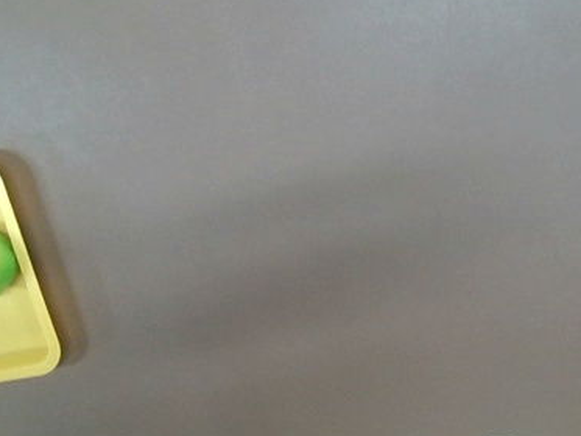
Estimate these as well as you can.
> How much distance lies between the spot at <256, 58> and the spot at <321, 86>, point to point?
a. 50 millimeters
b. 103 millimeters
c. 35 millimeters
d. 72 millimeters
d
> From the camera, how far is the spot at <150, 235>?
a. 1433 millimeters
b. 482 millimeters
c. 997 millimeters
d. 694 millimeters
d
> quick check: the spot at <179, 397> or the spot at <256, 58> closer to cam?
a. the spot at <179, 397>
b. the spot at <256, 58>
b
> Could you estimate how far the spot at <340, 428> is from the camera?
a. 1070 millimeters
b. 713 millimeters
b
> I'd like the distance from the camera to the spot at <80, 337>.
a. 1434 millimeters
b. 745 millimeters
b
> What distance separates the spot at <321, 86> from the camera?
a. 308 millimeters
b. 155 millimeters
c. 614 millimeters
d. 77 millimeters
c
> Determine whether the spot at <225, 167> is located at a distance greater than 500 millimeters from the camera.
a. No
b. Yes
b
